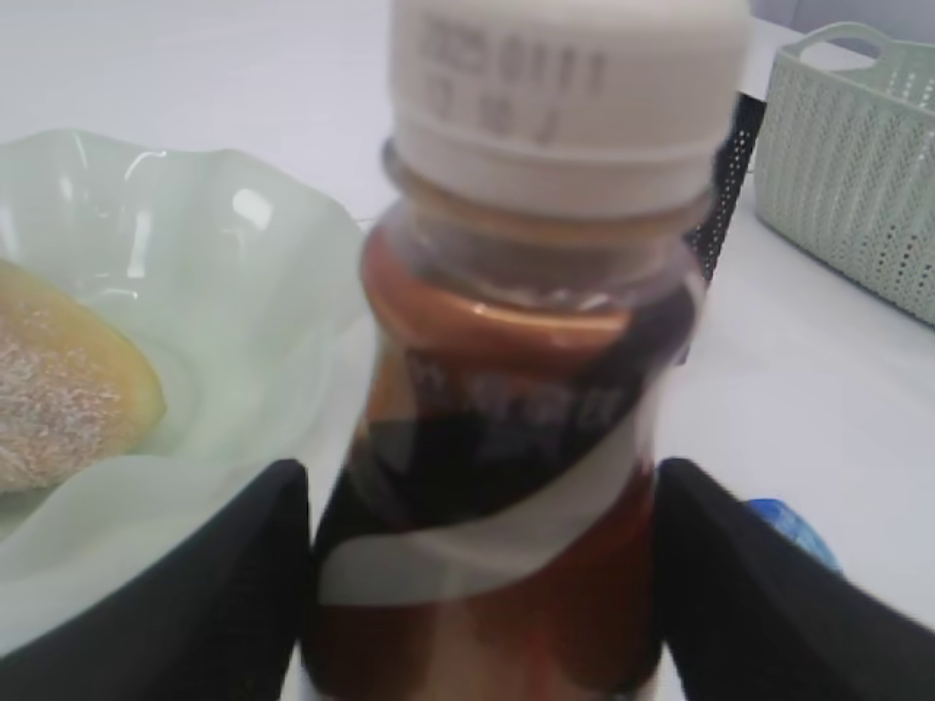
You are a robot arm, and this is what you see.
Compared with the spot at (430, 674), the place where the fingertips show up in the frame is higher.
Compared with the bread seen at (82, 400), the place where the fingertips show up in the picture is lower.
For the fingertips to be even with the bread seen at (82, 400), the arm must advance 67 mm.
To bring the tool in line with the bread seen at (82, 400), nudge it left.
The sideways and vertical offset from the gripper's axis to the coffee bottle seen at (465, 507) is 2 mm left and 21 mm up.
